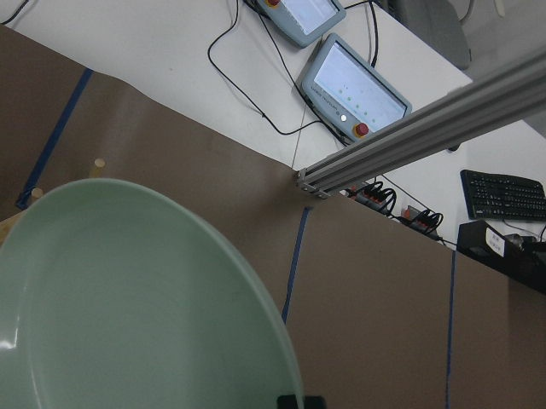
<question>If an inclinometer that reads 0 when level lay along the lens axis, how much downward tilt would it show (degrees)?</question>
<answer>57</answer>
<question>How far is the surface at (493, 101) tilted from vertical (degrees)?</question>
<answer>2</answer>
